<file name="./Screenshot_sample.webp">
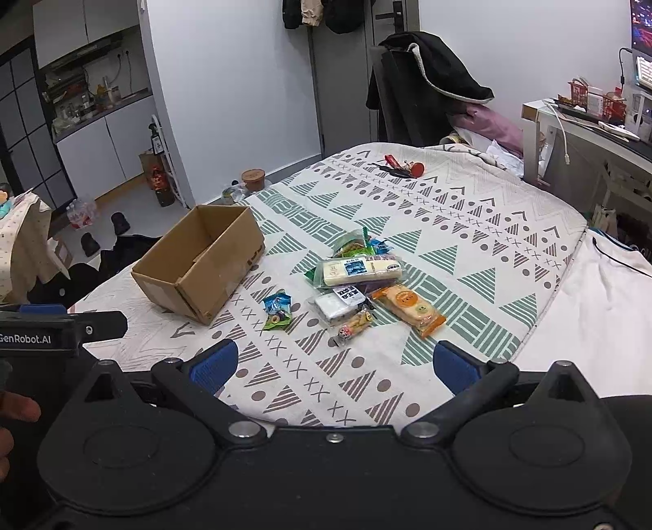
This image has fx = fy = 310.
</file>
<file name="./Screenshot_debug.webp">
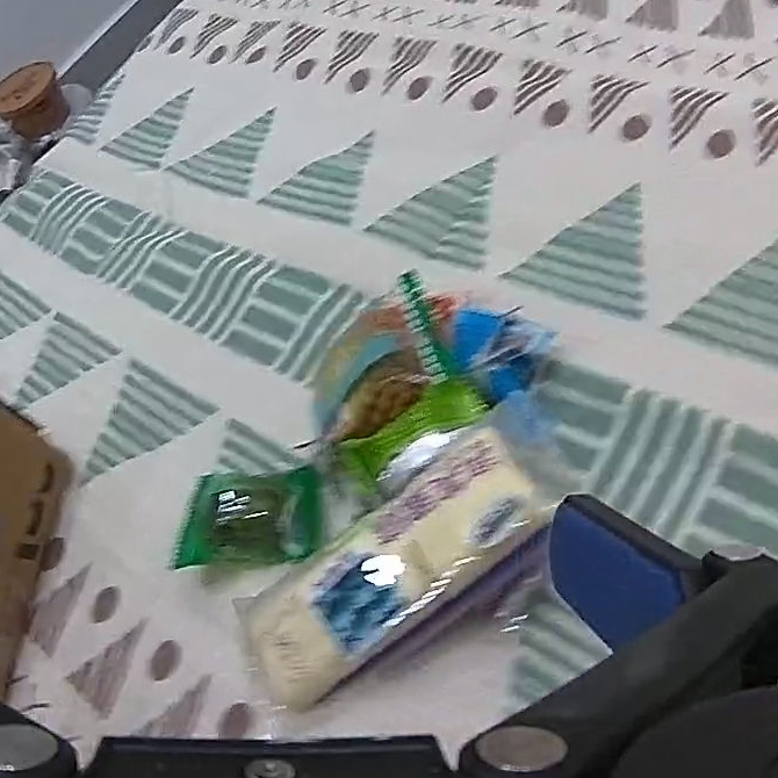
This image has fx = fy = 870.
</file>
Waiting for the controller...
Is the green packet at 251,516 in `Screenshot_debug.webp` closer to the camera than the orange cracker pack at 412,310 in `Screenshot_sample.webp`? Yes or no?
Yes.
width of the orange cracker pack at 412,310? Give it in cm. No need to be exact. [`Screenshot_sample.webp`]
4 cm.
